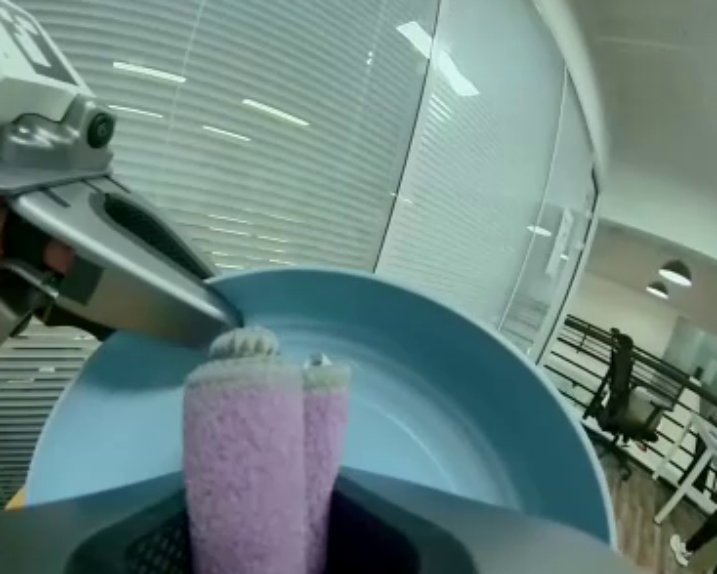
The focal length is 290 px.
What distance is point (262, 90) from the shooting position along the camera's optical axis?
475 mm

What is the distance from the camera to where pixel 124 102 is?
0.327 meters

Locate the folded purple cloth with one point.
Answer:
[249, 487]

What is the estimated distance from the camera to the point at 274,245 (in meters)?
0.586

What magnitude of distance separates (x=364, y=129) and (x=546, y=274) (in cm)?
179.7

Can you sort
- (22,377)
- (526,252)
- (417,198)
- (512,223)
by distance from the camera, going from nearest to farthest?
(22,377)
(417,198)
(512,223)
(526,252)

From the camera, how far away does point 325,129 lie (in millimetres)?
584

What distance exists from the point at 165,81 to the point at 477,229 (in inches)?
40.40

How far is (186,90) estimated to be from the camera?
1.273 ft

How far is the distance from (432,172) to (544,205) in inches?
41.22

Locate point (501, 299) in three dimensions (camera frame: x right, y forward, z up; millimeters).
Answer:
(712, 1463, -52)

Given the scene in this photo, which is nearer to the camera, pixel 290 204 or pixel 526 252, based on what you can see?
pixel 290 204

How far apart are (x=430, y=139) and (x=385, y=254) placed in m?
0.335

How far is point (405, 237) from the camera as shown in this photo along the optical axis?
32.29 inches

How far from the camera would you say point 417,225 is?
0.839 m

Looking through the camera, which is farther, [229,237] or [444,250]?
[444,250]

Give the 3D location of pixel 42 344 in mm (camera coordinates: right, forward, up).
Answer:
(-545, 318, -87)

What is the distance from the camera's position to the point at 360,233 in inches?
28.60
